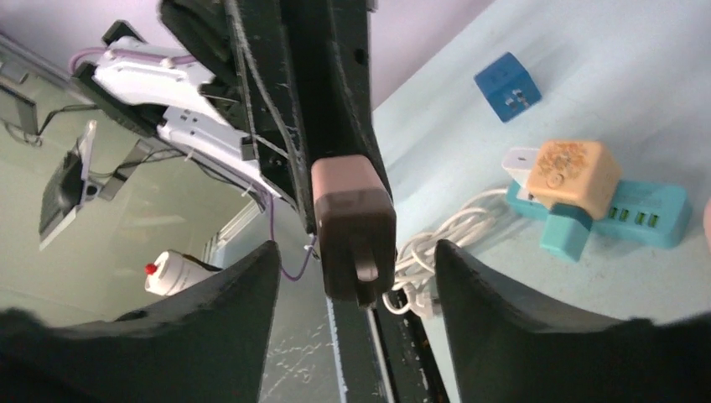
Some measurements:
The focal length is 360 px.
Q: What is the depth gap between the gripper fingertips and the teal plug at 568,222, along the approach direction only in inches?
A: about 4.2 in
Q: Would you say the teal power strip is left or right of the gripper?
A: right
Q: What is the lateral distance, with direction, from the gripper tips to the teal plug at 568,222 in inches?
A: right: 7.4 in
Q: How far is the teal power strip from me, looking through this camera in inches?
A: about 12.4 in
